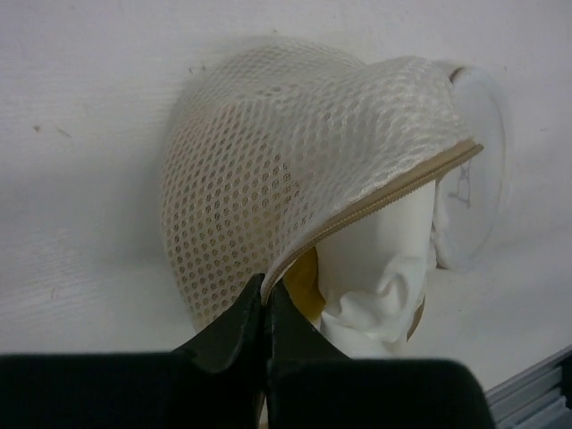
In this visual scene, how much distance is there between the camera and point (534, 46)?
311 mm

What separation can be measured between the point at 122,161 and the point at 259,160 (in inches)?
3.66

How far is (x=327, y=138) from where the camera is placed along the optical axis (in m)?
0.138

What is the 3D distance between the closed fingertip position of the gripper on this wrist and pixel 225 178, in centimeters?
5.2

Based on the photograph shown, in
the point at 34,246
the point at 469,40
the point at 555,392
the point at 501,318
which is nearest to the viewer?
the point at 34,246

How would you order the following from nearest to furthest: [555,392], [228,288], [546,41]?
[228,288]
[546,41]
[555,392]

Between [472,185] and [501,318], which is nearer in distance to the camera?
[472,185]

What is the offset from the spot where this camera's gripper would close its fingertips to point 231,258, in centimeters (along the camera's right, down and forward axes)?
(-2.0, -0.5, 1.4)

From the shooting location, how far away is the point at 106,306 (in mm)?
212

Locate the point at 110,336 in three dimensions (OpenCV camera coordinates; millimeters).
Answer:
(-114, 75, 217)

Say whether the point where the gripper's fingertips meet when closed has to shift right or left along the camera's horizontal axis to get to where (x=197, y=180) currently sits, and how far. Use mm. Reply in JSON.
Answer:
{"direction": "left", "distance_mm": 39}

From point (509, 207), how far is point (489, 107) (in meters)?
0.103

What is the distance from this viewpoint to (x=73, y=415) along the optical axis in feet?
0.097

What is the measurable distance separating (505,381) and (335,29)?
1.366 feet

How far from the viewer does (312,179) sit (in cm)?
14.0

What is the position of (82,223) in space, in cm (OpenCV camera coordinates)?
(-12.0, 0.4, 19.8)

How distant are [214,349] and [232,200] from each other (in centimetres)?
9.8

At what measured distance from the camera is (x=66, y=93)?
0.183 metres

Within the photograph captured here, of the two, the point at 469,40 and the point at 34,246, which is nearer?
the point at 34,246

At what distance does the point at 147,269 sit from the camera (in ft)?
0.712

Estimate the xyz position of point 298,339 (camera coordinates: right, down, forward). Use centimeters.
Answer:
(0.1, 2.8, 7.9)

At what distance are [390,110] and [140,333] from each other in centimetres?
20.0

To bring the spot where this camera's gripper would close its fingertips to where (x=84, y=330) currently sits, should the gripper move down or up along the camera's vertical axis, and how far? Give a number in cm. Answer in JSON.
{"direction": "down", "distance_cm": 4.4}

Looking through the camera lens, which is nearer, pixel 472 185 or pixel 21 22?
pixel 21 22

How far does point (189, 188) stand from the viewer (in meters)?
0.176

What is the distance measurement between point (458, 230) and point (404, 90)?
0.654 feet

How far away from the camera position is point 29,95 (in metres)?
0.177
